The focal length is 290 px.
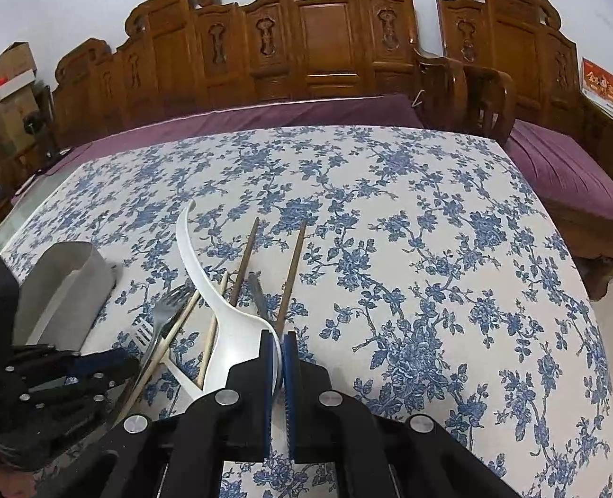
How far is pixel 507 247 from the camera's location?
0.276 metres

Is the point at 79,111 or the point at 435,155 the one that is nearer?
the point at 435,155

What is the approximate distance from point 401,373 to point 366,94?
108.3cm

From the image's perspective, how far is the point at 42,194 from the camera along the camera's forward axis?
1.924 feet

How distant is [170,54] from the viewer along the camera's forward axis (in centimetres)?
103.1

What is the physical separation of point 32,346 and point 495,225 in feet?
1.605

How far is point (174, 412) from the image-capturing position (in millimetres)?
186

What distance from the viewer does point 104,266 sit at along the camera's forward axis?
0.276m

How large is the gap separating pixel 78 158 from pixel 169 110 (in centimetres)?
55.6

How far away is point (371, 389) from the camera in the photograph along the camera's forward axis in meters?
0.193

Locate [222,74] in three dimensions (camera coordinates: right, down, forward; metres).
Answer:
(-0.339, -0.764, 1.065)

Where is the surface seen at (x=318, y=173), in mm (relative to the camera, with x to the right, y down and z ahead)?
(18, -109, 409)

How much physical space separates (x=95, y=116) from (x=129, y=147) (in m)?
0.644

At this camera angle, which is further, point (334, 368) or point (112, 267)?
point (112, 267)

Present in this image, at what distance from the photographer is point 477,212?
321mm

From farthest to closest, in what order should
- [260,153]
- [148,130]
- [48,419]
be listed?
[148,130] → [260,153] → [48,419]

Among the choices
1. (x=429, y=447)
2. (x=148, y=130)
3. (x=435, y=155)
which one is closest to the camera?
(x=429, y=447)

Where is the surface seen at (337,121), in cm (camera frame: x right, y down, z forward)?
(10.1, -39.7, 84.7)

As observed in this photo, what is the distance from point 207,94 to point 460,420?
4.482 feet

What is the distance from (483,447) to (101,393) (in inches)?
10.70

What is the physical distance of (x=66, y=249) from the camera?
290 mm

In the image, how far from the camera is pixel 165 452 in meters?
0.056

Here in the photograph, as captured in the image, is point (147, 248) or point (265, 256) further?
point (147, 248)
